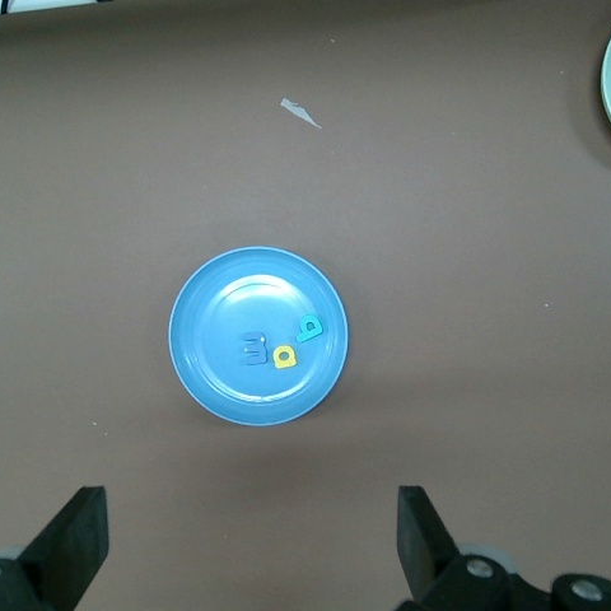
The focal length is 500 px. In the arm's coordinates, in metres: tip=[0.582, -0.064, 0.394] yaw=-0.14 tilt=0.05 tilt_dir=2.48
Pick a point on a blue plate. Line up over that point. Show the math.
Blue plate: pixel (257, 330)
Where the gripper would land: (291, 344)
Error right in the image ≈ -0.038 m
Error up in the image ≈ 0.016 m
Image right, in the arm's axes = (cos(yaw), sin(yaw)) = (cos(-0.14), sin(-0.14)) = (0.990, -0.140)
Image up, in the arm's axes = (-sin(yaw), cos(yaw)) = (0.140, 0.990)
Move = error right × image right + error up × image up = -0.038 × (0.990, -0.140) + 0.016 × (0.140, 0.990) = (-0.035, 0.021) m
Goal = tip + move = (0.582, -0.064) + (-0.035, 0.021) = (0.547, -0.043) m
Length of the move = √((-0.035)² + 0.021²) = 0.041 m
Lined up before moving (within 0.02 m)? 0.041 ≥ 0.02, so no
